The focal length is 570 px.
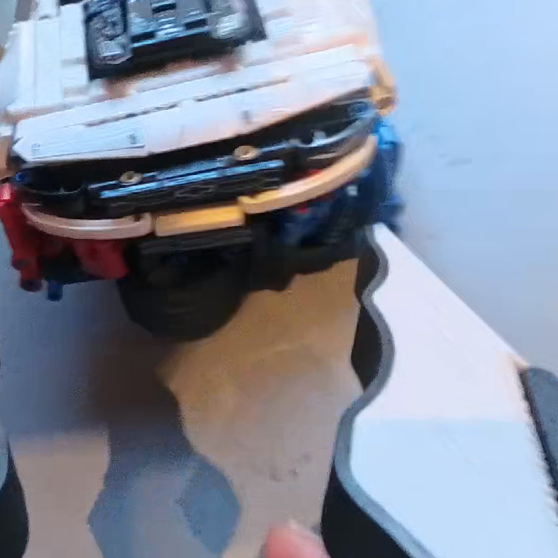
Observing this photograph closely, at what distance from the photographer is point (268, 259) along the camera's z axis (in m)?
0.20

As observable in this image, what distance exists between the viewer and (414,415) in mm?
86

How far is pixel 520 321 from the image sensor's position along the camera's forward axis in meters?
0.17

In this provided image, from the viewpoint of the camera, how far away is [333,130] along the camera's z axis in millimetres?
160

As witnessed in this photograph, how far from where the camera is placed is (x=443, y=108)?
221 mm

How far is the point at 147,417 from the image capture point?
0.19 metres

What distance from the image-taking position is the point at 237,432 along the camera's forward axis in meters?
0.18

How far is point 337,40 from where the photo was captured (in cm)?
17.1

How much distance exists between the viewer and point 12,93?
165 millimetres
